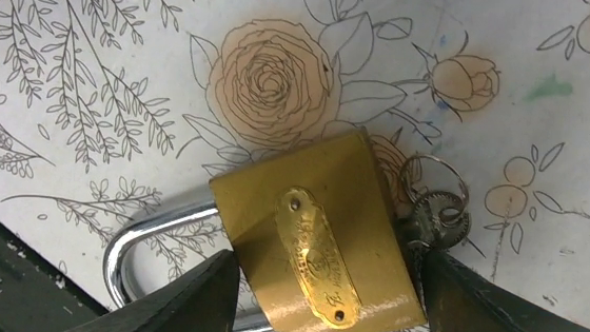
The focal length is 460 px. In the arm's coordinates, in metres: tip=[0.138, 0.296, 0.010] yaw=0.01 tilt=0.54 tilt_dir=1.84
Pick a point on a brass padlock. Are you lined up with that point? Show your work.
Brass padlock: at (303, 202)
Spot straight below the gripper: (329, 259)
Gap right in the picture ~ -0.006 m
Gap up in the picture ~ 0.024 m
Picture right, in the arm's axes = (cos(yaw), sin(yaw)) = (cos(0.01), sin(0.01)) = (1.000, 0.010)
Picture up, in the arm's axes = (-sin(yaw), cos(yaw)) = (-0.010, 1.000)
Move = gap right * picture right + gap up * picture up = -0.006 * (1.000, 0.010) + 0.024 * (-0.010, 1.000) = (-0.006, 0.024) m
Goal = tip + move = (0.138, 0.296) + (-0.006, 0.024) = (0.132, 0.320) m
Length of the move = sqrt((-0.006)**2 + 0.024**2) = 0.025 m
Lined up (within 0.02 m)? 0.025 >= 0.02, so no
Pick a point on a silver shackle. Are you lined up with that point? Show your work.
Silver shackle: at (251, 324)
Spot straight below the gripper: (329, 259)
Gap right in the picture ~ -0.032 m
Gap up in the picture ~ -0.033 m
Picture right, in the arm's axes = (cos(yaw), sin(yaw)) = (cos(0.01), sin(0.01)) = (1.000, 0.010)
Picture up, in the arm's axes = (-sin(yaw), cos(yaw)) = (-0.010, 1.000)
Move = gap right * picture right + gap up * picture up = -0.032 * (1.000, 0.010) + (-0.033) * (-0.010, 1.000) = (-0.032, -0.033) m
Goal = tip + move = (0.138, 0.296) + (-0.032, -0.033) = (0.106, 0.263) m
Length of the move = sqrt((-0.032)**2 + (-0.033)**2) = 0.046 m
Lined up (within 0.02 m)? 0.046 >= 0.02, so no
